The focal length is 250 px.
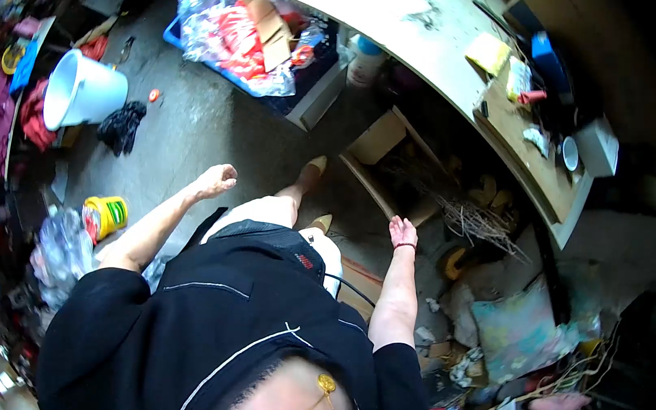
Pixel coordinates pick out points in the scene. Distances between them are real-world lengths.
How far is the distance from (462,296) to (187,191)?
54.20 inches

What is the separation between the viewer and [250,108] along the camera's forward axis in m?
1.18

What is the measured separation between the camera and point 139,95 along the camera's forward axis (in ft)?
3.83

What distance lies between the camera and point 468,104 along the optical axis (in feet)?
1.64

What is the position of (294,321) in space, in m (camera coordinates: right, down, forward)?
(-0.032, 0.116, 0.229)

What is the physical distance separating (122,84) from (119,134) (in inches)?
14.49

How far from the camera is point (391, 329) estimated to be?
0.34 m

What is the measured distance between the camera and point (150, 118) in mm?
1219

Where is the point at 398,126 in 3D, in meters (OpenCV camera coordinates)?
(0.269, -0.301, 0.895)

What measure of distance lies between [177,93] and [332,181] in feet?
3.46

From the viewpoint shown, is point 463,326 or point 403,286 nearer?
point 403,286

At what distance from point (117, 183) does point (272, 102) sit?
4.030 ft

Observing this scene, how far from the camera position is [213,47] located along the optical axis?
56.4 cm

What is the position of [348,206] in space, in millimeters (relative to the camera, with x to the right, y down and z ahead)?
(103, 6, 1255)

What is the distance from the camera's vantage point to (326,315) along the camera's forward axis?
10.05 inches

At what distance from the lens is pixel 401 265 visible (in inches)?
20.30

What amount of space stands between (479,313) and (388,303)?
1.03 metres

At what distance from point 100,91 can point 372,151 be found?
179.5 cm

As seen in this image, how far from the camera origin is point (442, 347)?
4.345 feet
